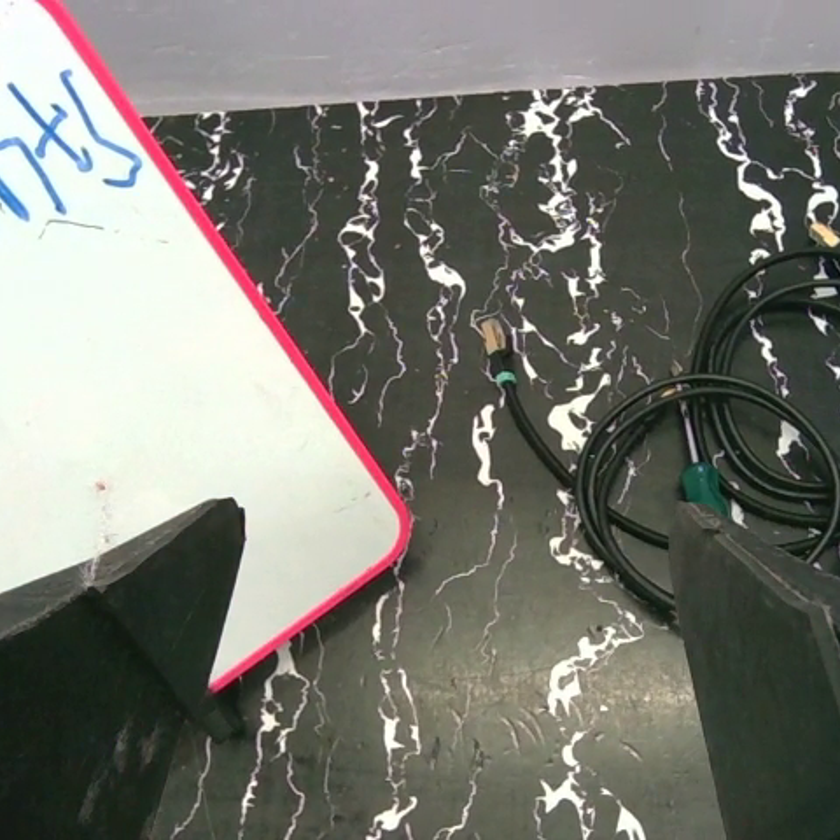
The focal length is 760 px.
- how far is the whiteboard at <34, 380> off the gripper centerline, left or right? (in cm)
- Left by 17.4 cm.
